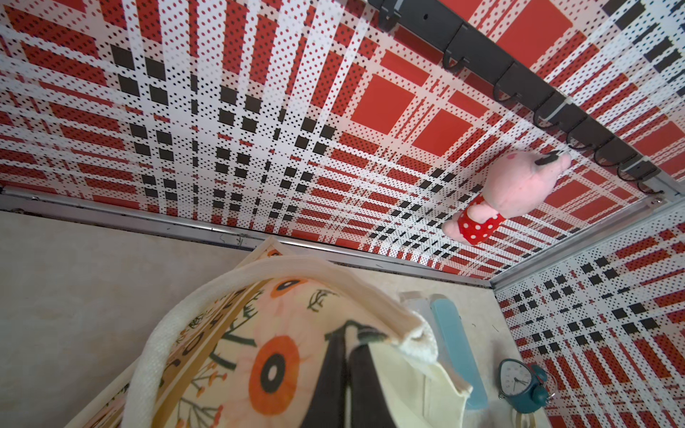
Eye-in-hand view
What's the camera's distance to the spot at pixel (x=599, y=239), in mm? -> 618 mm
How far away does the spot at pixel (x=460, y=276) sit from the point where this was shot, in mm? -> 772 mm
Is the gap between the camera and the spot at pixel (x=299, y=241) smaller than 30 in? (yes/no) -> Yes
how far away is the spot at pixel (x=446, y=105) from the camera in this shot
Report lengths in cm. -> 35.1 cm
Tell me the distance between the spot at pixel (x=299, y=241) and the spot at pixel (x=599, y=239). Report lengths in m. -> 0.765 m
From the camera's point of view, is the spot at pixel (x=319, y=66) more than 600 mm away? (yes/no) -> No
